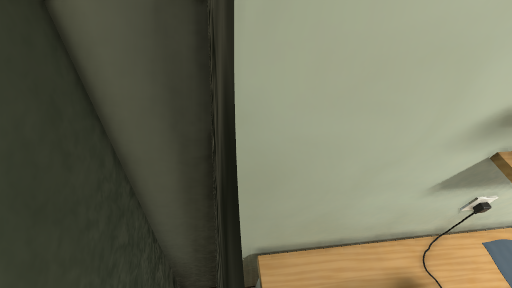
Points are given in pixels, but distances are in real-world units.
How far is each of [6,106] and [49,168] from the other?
9.4cm

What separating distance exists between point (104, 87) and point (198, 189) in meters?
0.362

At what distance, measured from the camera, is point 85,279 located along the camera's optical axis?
401mm

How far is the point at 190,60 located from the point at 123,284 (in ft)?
1.636

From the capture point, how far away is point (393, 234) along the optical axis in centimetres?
104.8

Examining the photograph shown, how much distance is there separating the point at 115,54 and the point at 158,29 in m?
0.079

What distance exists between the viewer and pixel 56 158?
337mm

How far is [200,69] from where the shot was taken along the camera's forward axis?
0.425m

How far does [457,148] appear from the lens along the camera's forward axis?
0.610m

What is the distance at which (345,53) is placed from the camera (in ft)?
1.214

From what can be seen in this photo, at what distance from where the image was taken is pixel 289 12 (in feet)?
1.034

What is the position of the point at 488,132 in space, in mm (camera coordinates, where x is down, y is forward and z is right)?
(-26, 577, 516)

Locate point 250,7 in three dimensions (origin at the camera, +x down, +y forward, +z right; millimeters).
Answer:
(-160, 304, -6)

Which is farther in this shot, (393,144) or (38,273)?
(393,144)

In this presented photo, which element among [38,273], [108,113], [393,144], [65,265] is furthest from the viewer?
[393,144]

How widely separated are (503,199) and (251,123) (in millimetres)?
1022

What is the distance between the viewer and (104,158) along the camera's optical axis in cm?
48.8

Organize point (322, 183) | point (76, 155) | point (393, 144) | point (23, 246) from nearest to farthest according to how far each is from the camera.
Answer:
1. point (23, 246)
2. point (76, 155)
3. point (393, 144)
4. point (322, 183)

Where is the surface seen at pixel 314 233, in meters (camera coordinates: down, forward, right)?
(0.314, 0.912, 0.205)

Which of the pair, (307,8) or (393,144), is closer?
(307,8)

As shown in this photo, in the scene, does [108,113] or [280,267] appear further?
[280,267]

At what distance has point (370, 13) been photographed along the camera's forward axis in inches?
13.00

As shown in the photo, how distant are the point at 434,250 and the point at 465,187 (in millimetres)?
385
